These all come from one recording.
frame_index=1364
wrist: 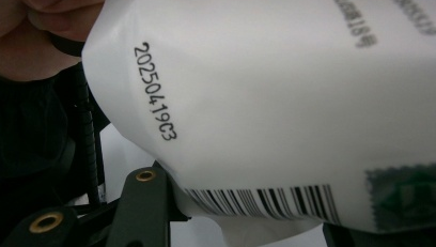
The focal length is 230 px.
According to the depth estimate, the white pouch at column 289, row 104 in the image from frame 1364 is 2 inches from the camera.
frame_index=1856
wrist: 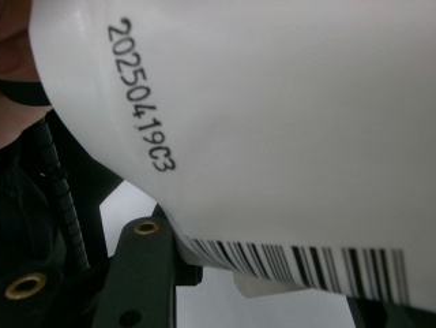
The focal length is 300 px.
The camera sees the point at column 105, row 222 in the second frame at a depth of 15 inches.
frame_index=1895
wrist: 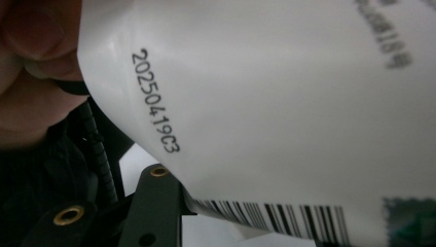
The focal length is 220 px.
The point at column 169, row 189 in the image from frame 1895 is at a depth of 3 inches.
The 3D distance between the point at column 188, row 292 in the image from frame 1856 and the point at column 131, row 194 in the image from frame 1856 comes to 7 inches.
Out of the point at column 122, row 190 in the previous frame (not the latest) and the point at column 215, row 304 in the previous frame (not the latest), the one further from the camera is the point at column 122, row 190 in the previous frame (not the latest).
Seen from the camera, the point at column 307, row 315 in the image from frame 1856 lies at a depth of 6 inches.
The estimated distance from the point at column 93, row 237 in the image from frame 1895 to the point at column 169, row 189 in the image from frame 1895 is 1 inch.
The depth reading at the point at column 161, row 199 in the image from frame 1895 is 3 inches.
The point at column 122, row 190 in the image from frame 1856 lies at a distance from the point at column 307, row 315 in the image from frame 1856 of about 12 inches.
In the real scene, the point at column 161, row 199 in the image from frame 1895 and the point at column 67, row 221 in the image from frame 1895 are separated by 1 inch, point to point.
